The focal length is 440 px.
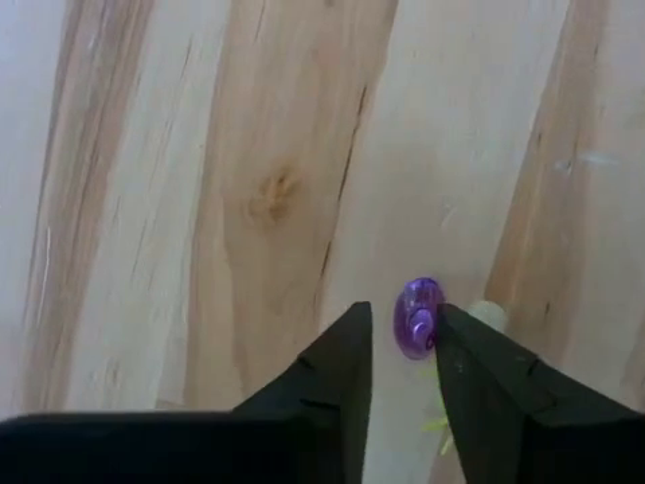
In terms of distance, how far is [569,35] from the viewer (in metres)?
0.11

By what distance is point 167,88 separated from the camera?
12.3 centimetres

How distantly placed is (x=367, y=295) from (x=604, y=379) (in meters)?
0.07

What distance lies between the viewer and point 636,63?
0.11m

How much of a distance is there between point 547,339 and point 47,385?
151mm

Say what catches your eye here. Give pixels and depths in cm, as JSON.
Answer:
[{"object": "purple trinket", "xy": [415, 319], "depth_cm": 12.1}]

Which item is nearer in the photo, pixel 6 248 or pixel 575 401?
pixel 575 401

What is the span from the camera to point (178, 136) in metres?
0.12

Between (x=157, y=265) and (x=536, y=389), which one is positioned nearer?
(x=536, y=389)

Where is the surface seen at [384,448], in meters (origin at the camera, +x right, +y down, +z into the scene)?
(0.019, 0.063, 0.131)

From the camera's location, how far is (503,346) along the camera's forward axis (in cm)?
7.7

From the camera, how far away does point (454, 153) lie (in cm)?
11.6

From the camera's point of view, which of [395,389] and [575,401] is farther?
[395,389]

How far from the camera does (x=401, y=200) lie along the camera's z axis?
0.12 m

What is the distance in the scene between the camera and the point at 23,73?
12.7 centimetres

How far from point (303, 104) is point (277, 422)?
0.10m

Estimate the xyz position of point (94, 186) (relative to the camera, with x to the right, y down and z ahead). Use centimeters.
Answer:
(-6.4, -1.6, 13.0)

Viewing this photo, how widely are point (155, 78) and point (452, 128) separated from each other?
82 mm
